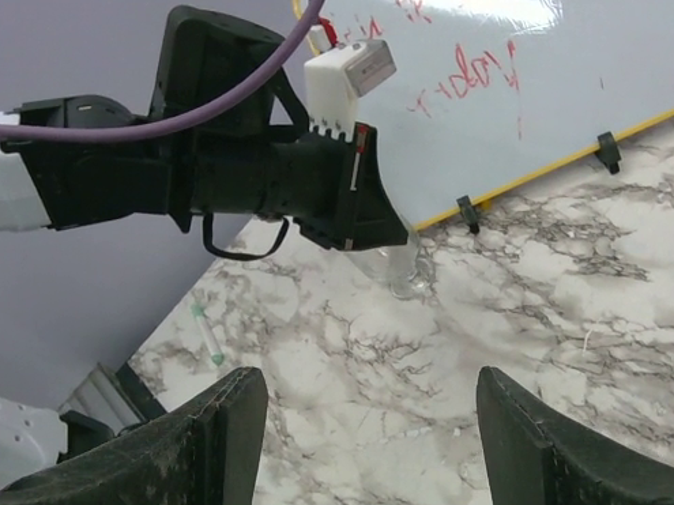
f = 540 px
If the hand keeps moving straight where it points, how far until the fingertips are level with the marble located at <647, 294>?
22.0cm.
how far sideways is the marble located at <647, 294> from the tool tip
Right 22.6cm.
